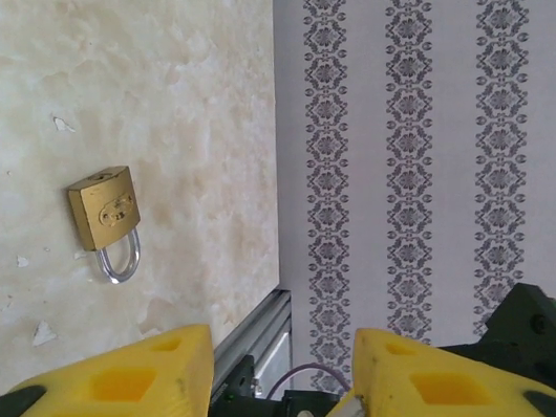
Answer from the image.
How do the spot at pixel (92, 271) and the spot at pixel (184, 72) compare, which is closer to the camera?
The spot at pixel (92, 271)

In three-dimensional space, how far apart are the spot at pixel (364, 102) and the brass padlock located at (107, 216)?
20.3 inches

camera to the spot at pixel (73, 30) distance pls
9.4 inches

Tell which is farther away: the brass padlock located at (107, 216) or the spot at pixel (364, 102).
The spot at pixel (364, 102)

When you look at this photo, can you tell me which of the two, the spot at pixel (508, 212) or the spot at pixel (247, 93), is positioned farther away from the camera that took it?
The spot at pixel (508, 212)

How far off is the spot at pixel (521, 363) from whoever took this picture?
5.2 inches

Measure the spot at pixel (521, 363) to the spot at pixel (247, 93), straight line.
17.9 inches

